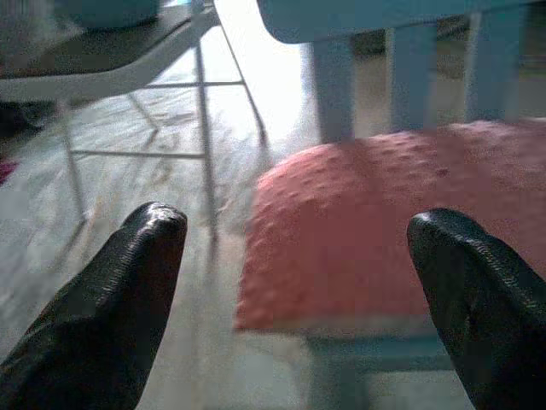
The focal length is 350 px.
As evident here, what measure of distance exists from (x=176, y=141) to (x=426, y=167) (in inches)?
36.62

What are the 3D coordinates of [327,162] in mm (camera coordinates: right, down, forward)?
(54, -45, 366)

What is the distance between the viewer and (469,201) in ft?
0.993

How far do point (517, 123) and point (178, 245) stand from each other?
0.414 meters

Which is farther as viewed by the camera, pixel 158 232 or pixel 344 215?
pixel 344 215

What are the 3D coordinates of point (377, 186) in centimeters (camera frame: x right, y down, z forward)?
(9.5, -1.8, 32.5)

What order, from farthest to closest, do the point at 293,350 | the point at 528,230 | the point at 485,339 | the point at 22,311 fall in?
the point at 22,311 → the point at 293,350 → the point at 528,230 → the point at 485,339

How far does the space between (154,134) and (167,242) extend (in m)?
1.178

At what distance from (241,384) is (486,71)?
0.587 m

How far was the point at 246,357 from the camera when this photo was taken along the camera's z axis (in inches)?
24.62

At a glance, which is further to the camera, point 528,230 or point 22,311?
point 22,311

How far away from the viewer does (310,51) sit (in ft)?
1.296

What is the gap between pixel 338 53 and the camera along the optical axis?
1.293 feet

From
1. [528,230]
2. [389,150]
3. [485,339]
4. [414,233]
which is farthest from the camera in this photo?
[389,150]

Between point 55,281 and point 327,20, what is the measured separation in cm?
84.2

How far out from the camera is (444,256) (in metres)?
0.083

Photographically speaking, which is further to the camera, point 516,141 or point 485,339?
point 516,141

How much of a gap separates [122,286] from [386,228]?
26.7cm

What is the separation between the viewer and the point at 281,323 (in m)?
0.293

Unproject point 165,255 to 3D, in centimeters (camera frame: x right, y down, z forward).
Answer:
(-2.7, 1.2, 8.4)

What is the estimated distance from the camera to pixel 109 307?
60 mm

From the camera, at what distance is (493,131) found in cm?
35.8

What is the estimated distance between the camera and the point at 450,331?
0.267ft
